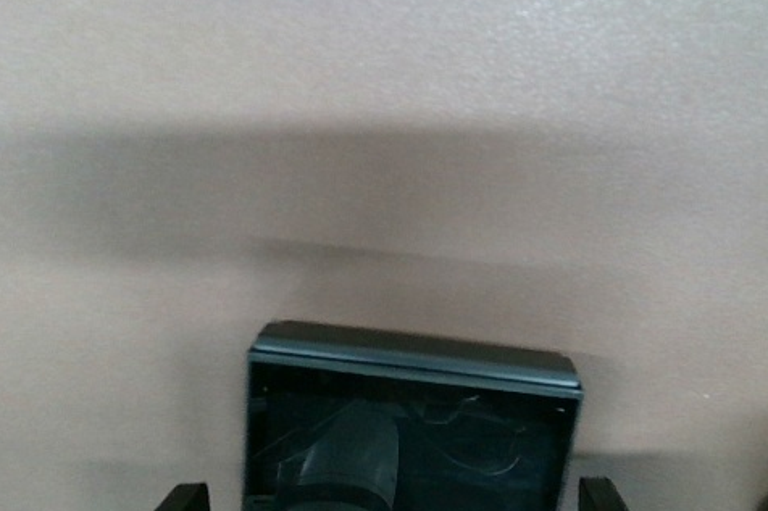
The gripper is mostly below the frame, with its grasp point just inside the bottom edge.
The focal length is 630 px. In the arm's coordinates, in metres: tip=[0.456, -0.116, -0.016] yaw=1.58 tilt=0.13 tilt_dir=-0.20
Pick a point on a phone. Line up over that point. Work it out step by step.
Phone: at (409, 498)
Where the gripper would land: (395, 492)
Gap right in the picture ≈ 0.005 m
Gap up in the picture ≈ 0.016 m
Picture right, in the arm's axes = (cos(yaw), sin(yaw)) = (cos(1.58), sin(1.58)) = (-0.009, 1.000)
Picture up, in the arm's axes = (-sin(yaw), cos(yaw)) = (-1.000, -0.009)
Move = gap right * picture right + gap up * picture up = 0.005 * (-0.009, 1.000) + 0.016 * (-1.000, -0.009) = (-0.016, 0.005) m
New position = tip + move = (0.456, -0.116) + (-0.016, 0.005) = (0.440, -0.111) m
Distance to move = sqrt((-0.016)^2 + 0.005^2) = 0.017 m
Lined up already (within 0.02 m)? 0.017 < 0.02, so yes
